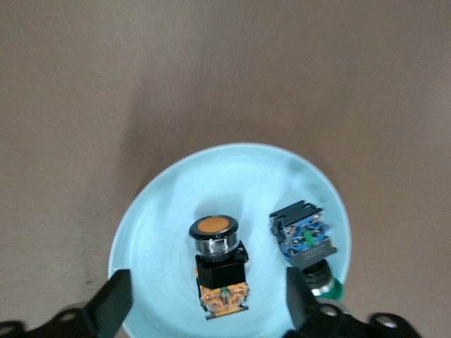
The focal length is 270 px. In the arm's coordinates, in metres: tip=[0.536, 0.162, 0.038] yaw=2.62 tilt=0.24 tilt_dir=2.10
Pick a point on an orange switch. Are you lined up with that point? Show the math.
Orange switch: at (216, 265)
Going straight down, the gripper lands at: (206, 259)
Error right in the picture ≈ 0.007 m
Error up in the picture ≈ -0.005 m
Picture right, in the arm's axes = (cos(yaw), sin(yaw)) = (cos(2.62), sin(2.62)) = (-0.867, 0.498)
Picture up, in the arm's axes = (-sin(yaw), cos(yaw)) = (-0.498, -0.867)
Move = error right × picture right + error up × picture up = 0.007 × (-0.867, 0.498) + (-0.005) × (-0.498, -0.867) = (-0.004, 0.008) m
Goal = tip + move = (0.536, 0.162) + (-0.004, 0.008) = (0.532, 0.170) m
Distance to move = √((-0.004)² + 0.008²) = 0.009 m
Lined up (within 0.02 m)? 0.009 < 0.02, so yes
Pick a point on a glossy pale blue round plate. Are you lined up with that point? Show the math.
Glossy pale blue round plate: at (176, 210)
Going straight down, the gripper lands at: (206, 259)
Error right in the picture ≈ -0.018 m
Error up in the picture ≈ 0.025 m
Picture right, in the arm's axes = (cos(yaw), sin(yaw)) = (cos(2.62), sin(2.62)) = (-0.867, 0.498)
Picture up, in the arm's axes = (-sin(yaw), cos(yaw)) = (-0.498, -0.867)
Move = error right × picture right + error up × picture up = -0.018 × (-0.867, 0.498) + 0.025 × (-0.498, -0.867) = (0.003, -0.031) m
Goal = tip + move = (0.536, 0.162) + (0.003, -0.031) = (0.539, 0.131) m
Distance to move = √(0.003² + (-0.031)²) = 0.031 m
Lined up (within 0.02 m)? 0.031 ≥ 0.02, so no
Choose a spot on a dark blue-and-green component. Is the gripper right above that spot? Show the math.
Dark blue-and-green component: at (305, 236)
Going straight down, the gripper lands at: (206, 259)
Error right in the picture ≈ 0.073 m
Error up in the picture ≈ 0.006 m
Picture right, in the arm's axes = (cos(yaw), sin(yaw)) = (cos(2.62), sin(2.62)) = (-0.867, 0.498)
Picture up, in the arm's axes = (-sin(yaw), cos(yaw)) = (-0.498, -0.867)
Move = error right × picture right + error up × picture up = 0.073 × (-0.867, 0.498) + 0.006 × (-0.498, -0.867) = (-0.066, 0.031) m
Goal = tip + move = (0.536, 0.162) + (-0.066, 0.031) = (0.470, 0.193) m
Distance to move = √((-0.066)² + 0.031²) = 0.073 m
Lined up (within 0.02 m)? 0.073 ≥ 0.02, so no
